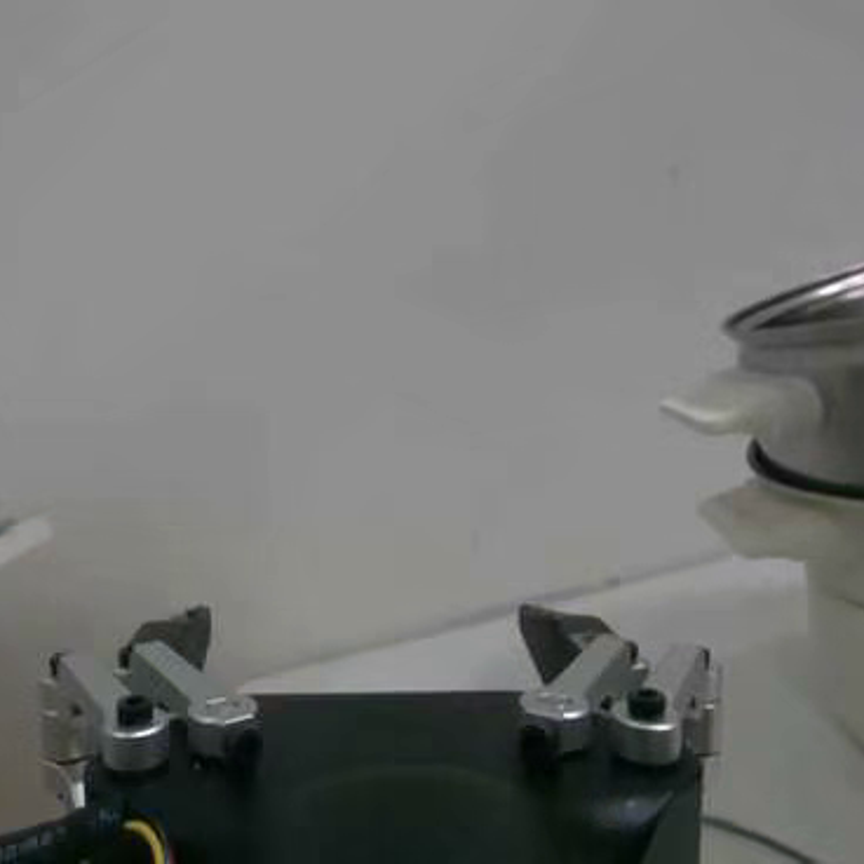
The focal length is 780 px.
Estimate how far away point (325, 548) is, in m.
0.713
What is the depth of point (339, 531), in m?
0.709
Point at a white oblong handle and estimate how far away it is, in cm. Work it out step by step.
Position in the image: (754, 402)
Edges: (683, 396), (823, 411)
Apparent span = √((823 - 683)² + (411 - 396)²) = 141 px
Actual span ≈ 6.3 cm
Distance = focal length · actual span / apparent span = 780 · 6.3 / 141 = 34.9 cm
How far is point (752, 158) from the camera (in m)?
0.614
